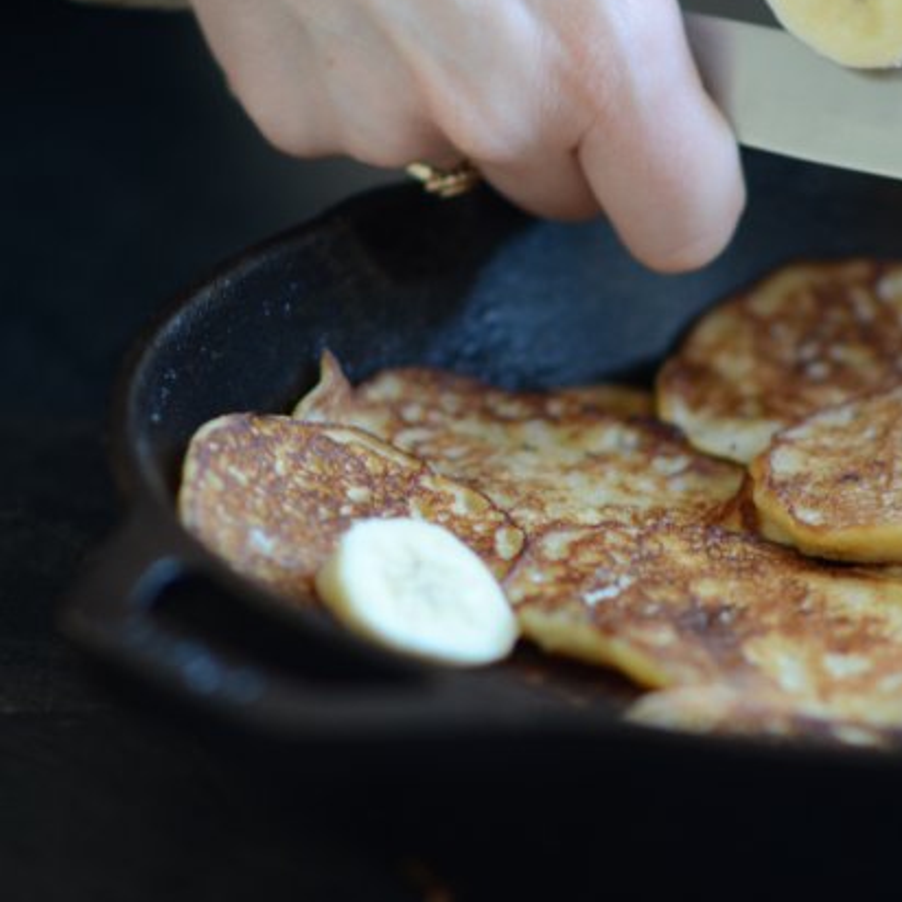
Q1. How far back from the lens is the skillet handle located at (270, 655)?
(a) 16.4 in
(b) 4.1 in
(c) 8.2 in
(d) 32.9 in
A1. a

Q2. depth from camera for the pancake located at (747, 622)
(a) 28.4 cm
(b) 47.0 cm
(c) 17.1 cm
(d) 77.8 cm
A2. b

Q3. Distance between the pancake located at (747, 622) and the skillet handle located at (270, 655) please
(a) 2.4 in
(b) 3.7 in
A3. b

